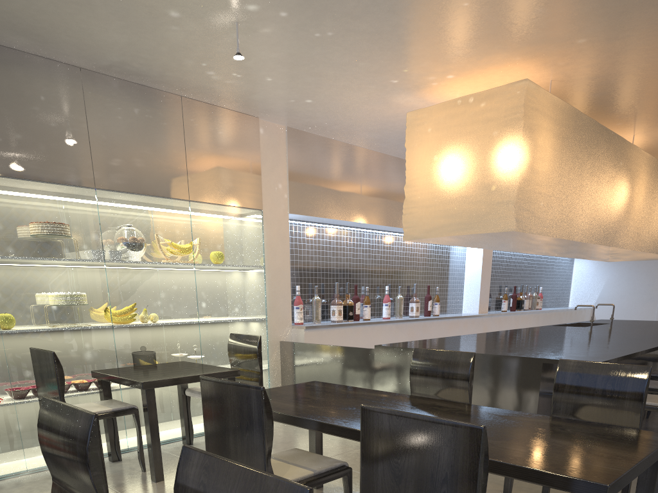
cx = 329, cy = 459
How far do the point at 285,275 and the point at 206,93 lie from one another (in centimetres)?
73

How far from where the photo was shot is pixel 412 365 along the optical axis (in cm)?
150

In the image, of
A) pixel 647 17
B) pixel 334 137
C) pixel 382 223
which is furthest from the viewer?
pixel 382 223

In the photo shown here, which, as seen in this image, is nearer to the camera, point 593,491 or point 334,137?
point 593,491

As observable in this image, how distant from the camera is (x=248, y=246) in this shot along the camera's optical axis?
2170 mm

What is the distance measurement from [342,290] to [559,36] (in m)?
1.49

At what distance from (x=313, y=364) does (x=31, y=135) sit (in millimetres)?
1217

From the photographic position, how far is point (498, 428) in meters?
0.99

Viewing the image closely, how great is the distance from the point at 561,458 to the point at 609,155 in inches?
75.8

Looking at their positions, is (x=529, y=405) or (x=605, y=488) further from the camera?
(x=529, y=405)

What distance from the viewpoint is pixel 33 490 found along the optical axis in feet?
5.26

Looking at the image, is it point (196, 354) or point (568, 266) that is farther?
point (568, 266)

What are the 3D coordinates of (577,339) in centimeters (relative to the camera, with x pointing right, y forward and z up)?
(104, 222, 50)

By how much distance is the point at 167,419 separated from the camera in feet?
6.78

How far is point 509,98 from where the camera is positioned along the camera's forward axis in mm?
1603

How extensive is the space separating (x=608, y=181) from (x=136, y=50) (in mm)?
1800

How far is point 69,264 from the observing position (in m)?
1.70

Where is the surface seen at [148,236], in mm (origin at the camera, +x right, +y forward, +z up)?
(-636, 1867, 786)

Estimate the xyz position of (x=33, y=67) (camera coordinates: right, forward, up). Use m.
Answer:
(-0.85, 1.53, 1.13)

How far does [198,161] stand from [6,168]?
0.66m

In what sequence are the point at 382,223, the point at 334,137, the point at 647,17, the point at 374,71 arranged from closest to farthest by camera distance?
the point at 647,17
the point at 374,71
the point at 334,137
the point at 382,223

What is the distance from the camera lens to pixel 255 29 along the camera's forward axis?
1.39 metres

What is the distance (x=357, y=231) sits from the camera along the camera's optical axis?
279 centimetres
